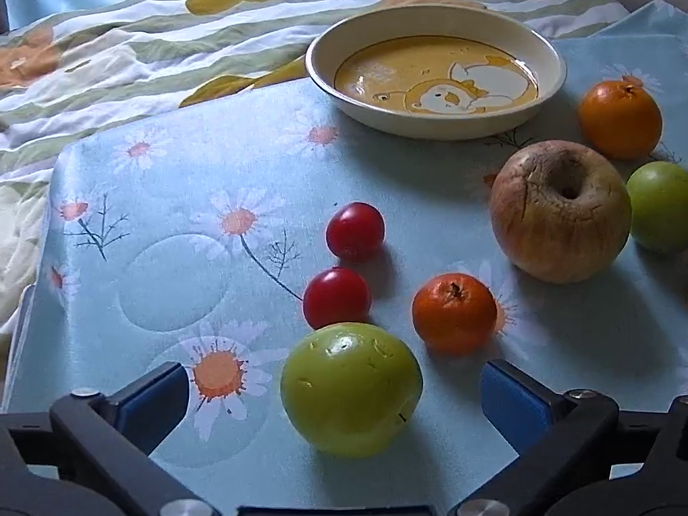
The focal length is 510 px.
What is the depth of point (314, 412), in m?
0.176
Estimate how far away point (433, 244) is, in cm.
27.8
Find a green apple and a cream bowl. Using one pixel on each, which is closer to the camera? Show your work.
Green apple: pixel (352, 381), depth ~ 17.7 cm
Cream bowl: pixel (404, 21), depth ~ 42.7 cm
Compare the depths: 17.7 < 42.7
Closer: green apple
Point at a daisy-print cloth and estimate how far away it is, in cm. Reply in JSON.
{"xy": [213, 244], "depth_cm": 29.4}
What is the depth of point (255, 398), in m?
0.225
